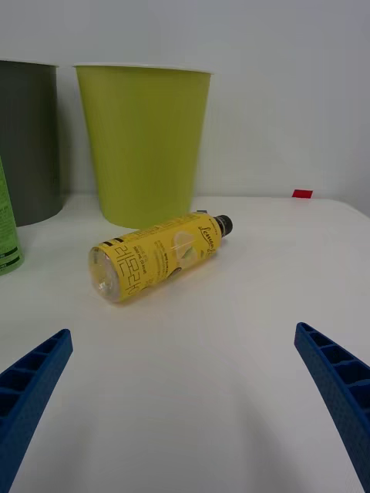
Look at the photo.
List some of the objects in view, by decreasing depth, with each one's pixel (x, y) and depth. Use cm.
dark gray bin: [29, 155], 43.7 cm
yellow-green bin: [144, 124], 39.9 cm
yellow lemonade bottle: [121, 267], 29.1 cm

